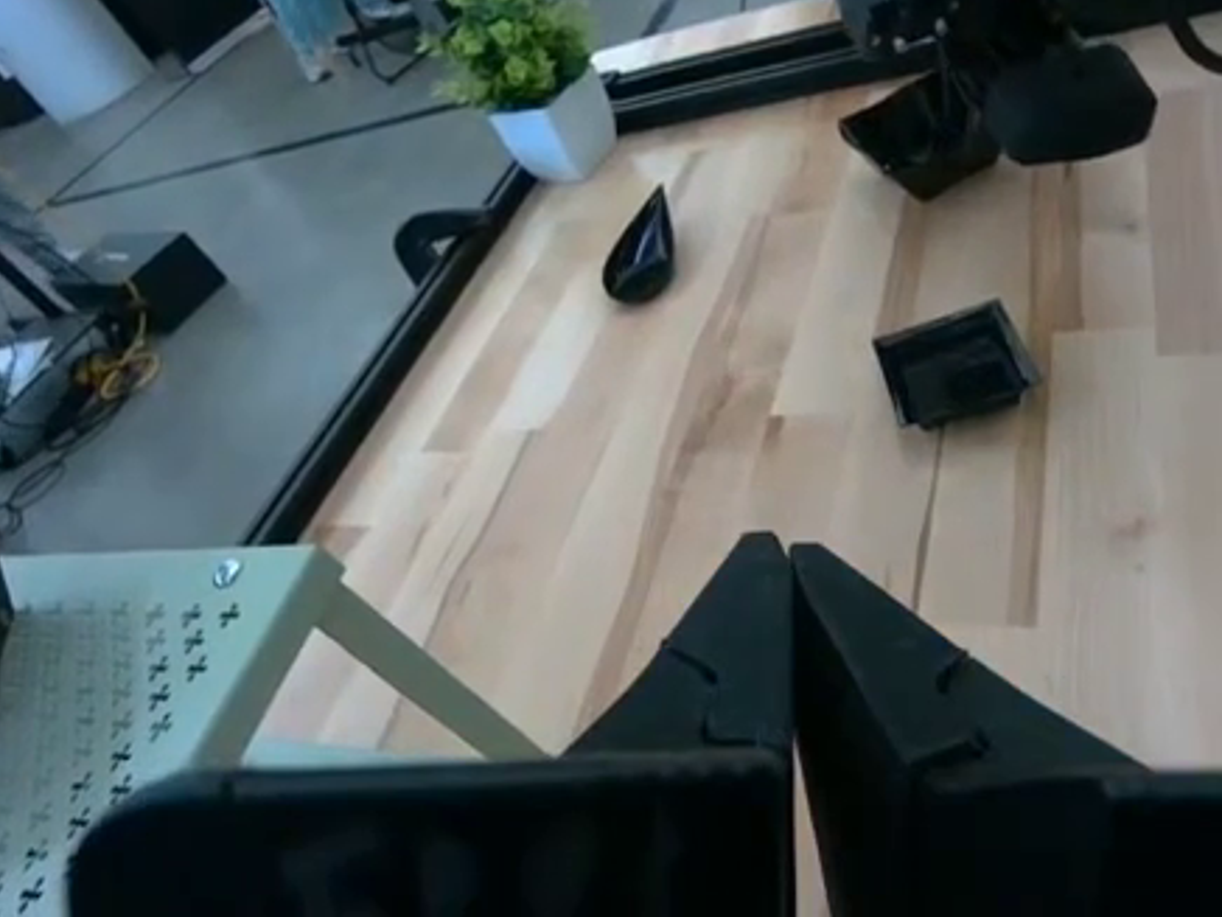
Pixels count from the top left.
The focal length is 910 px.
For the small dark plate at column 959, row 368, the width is 61 mm.
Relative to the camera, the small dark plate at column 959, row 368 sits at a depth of 411 mm.
